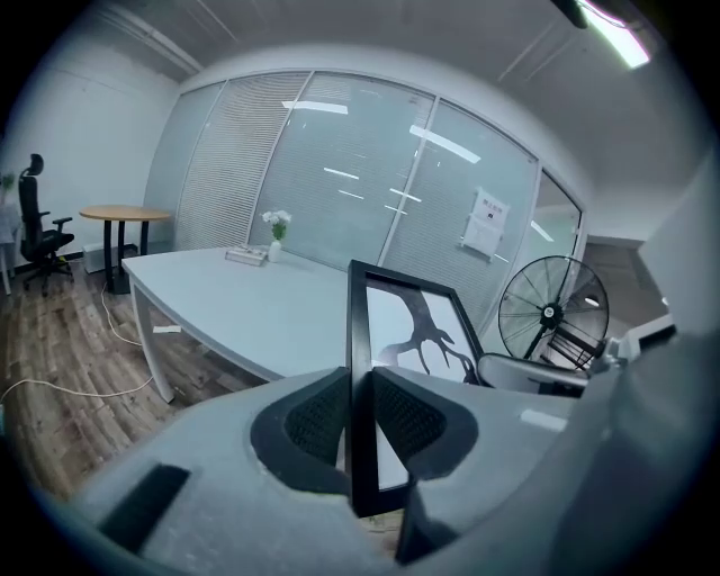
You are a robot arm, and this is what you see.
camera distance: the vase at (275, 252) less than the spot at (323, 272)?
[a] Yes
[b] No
a
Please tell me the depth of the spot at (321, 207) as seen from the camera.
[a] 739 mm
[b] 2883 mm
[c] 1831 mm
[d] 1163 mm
d
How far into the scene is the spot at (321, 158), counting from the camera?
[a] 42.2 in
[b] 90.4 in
a
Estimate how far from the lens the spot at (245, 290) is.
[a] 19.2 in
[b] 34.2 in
a
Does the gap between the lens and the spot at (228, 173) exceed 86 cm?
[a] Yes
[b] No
a
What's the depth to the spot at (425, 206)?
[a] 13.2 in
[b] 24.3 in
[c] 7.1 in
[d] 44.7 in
d
